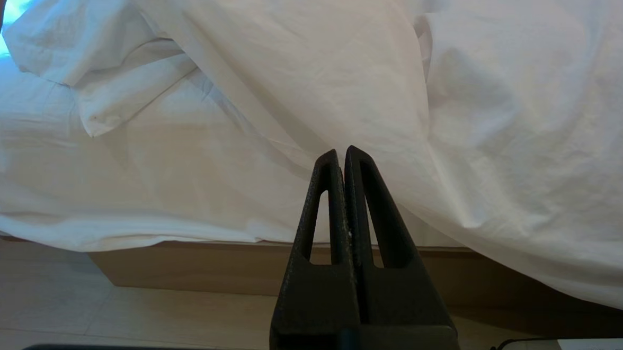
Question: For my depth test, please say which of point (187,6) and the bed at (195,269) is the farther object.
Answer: bed at (195,269)

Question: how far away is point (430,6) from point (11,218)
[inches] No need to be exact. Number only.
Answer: 32

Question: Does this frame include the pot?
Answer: no

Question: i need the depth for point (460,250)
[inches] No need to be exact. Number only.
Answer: 21

